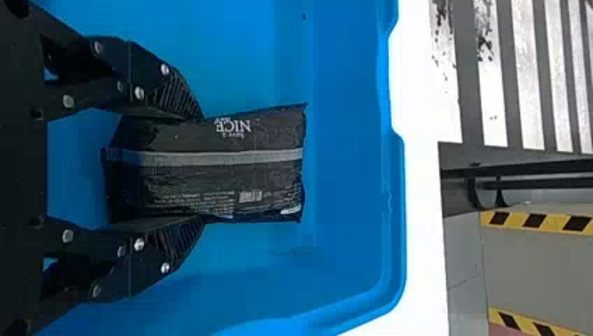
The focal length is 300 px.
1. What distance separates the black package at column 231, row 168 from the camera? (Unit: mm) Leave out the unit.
172
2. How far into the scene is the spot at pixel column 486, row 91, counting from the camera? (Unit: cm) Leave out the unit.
206.7
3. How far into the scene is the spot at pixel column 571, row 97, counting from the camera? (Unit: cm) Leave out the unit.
320.2
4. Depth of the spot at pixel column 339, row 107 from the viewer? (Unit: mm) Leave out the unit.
240
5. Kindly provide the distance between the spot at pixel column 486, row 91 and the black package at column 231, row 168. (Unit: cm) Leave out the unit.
236.1
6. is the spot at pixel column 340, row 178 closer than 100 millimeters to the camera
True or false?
False
